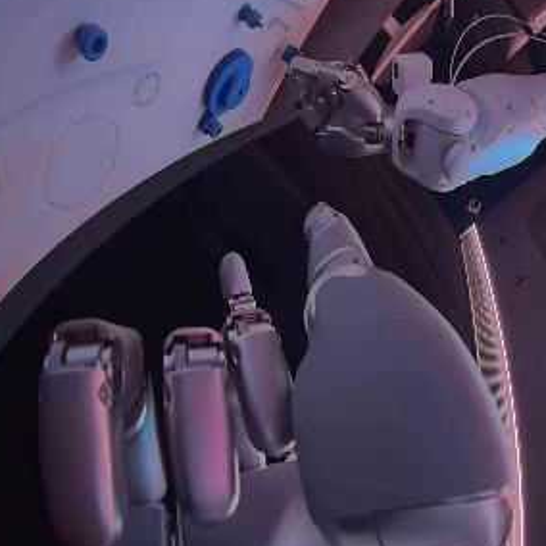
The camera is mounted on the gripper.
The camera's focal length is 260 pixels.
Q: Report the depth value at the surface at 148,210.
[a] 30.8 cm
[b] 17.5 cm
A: a
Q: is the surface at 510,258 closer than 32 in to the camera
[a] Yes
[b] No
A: b
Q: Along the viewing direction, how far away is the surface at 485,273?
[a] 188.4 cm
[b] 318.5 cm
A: a
